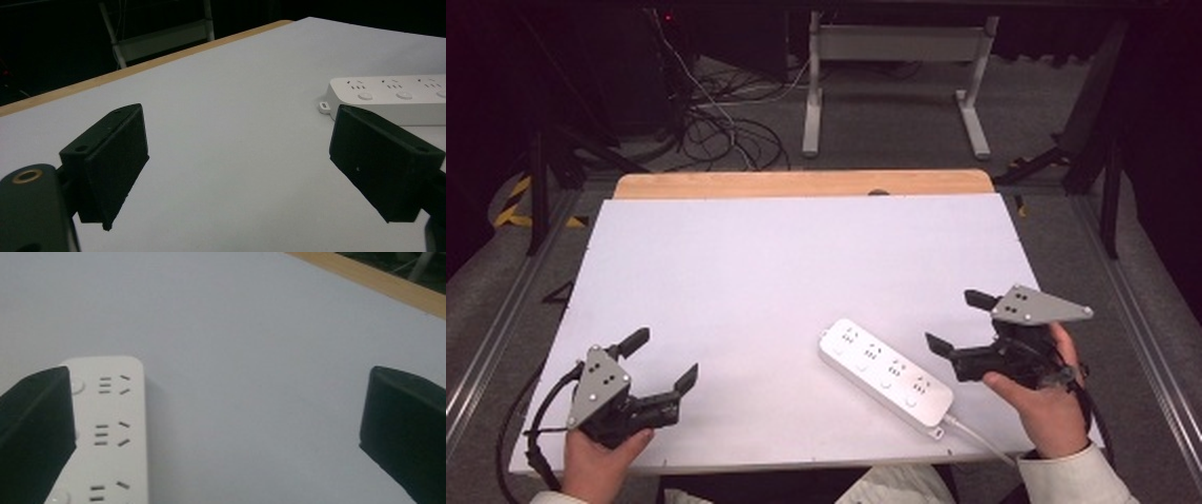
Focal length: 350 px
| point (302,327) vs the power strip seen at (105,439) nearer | the power strip seen at (105,439) |
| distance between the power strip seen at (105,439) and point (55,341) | 15.0 cm |
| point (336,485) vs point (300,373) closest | point (336,485) |
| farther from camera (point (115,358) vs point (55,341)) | point (55,341) |
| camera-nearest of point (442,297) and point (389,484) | point (389,484) |
